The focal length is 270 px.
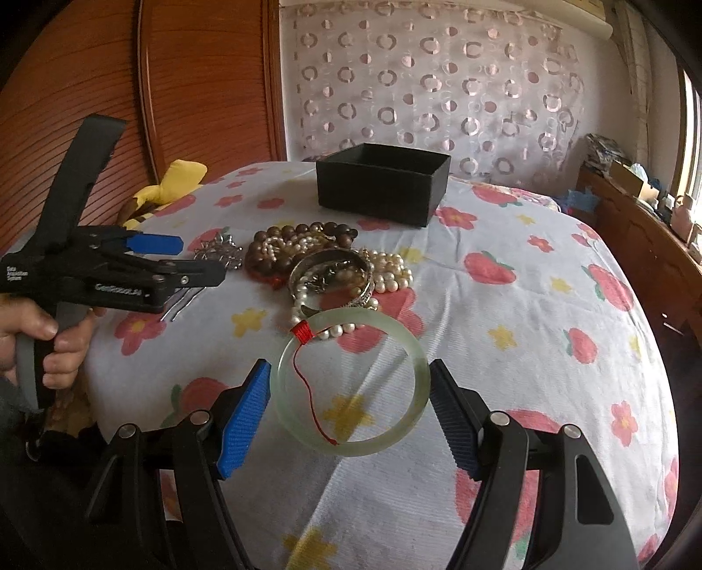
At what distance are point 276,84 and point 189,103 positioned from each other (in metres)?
0.571

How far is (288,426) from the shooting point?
95 millimetres

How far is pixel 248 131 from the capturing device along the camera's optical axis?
1.003 meters

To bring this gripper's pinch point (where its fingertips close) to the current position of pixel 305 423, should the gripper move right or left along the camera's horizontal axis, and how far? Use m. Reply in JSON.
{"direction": "left", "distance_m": 0.022}

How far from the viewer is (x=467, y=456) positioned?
6.4 centimetres

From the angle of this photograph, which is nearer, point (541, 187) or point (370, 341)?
point (370, 341)

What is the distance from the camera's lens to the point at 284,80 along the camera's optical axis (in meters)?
1.670

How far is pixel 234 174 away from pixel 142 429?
477mm

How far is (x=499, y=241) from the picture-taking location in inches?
9.56

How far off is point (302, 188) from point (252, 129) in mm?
996

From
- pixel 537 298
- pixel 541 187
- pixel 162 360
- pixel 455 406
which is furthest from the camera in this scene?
pixel 541 187

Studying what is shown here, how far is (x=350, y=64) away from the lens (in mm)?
1472

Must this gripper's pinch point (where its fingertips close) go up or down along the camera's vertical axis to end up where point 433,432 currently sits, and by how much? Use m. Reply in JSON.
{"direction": "down", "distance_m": 0.029}

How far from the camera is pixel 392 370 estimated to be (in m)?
0.140

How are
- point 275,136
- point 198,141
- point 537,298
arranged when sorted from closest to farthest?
point 537,298 < point 198,141 < point 275,136

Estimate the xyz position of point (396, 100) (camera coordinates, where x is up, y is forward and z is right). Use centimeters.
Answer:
(143.3, 158.5, 34.0)

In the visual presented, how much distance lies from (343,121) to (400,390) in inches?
87.04

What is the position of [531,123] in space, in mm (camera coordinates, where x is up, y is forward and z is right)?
(1225, 1298, 1286)

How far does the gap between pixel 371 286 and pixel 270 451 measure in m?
0.116

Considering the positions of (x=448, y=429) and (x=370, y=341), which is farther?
(x=370, y=341)

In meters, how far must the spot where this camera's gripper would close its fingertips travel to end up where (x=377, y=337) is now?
0.035

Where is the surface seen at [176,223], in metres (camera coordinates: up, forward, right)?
(0.095, 0.296, -0.230)

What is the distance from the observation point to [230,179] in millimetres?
422

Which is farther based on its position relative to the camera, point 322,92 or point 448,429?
point 322,92

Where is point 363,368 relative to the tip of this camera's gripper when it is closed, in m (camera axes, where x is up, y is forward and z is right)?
(-0.003, 0.013, 0.006)

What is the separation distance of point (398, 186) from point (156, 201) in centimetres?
67.3

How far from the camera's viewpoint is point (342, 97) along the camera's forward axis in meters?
1.683
